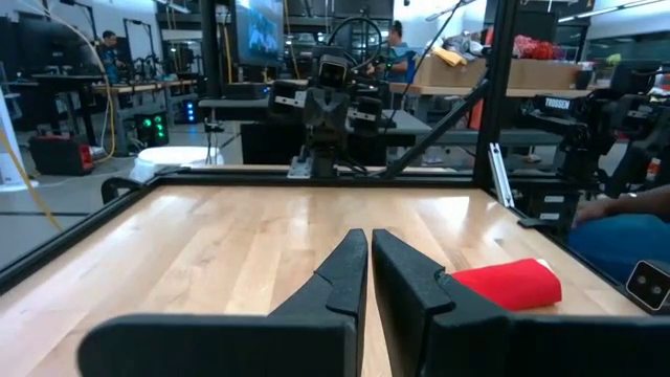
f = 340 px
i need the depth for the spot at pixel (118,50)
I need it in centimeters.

428.0 cm or so.

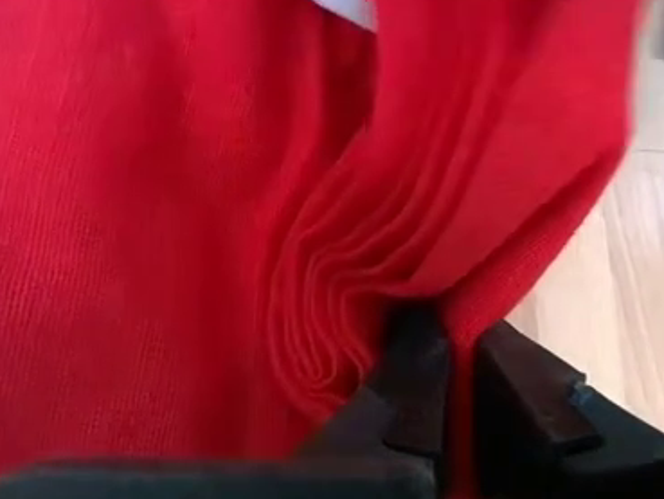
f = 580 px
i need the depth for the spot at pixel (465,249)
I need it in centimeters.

9.4 cm or so.

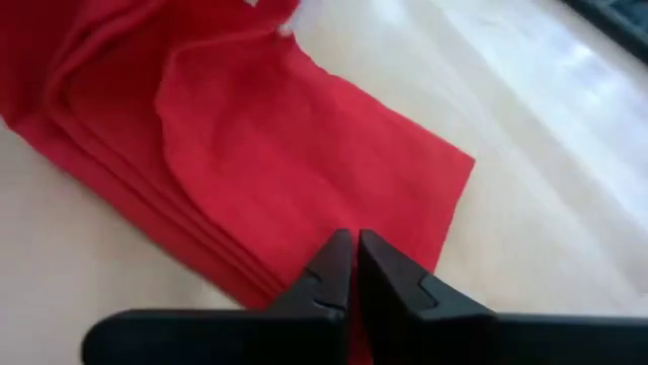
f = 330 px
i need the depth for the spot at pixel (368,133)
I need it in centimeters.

15.7 cm or so.

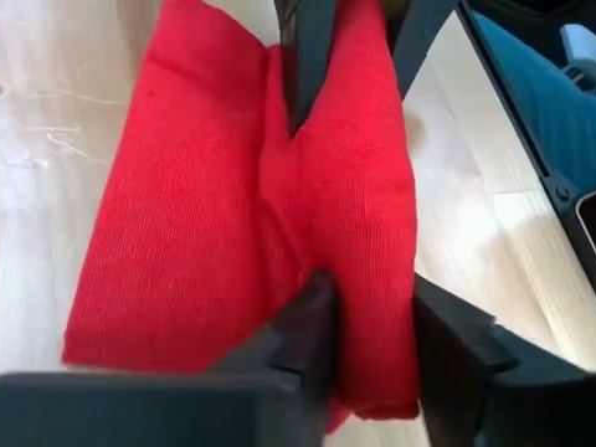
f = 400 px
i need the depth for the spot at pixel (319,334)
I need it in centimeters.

7.3 cm or so.

